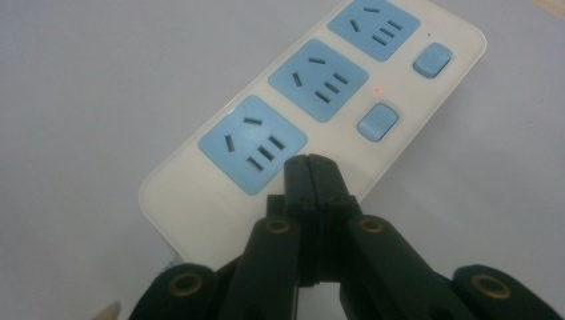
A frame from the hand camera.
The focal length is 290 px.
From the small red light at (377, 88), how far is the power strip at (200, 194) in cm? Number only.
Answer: 8.9
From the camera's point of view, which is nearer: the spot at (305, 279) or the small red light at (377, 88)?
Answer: spot at (305, 279)
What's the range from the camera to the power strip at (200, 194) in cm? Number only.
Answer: 11.4
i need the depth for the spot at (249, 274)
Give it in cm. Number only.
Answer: 5.6
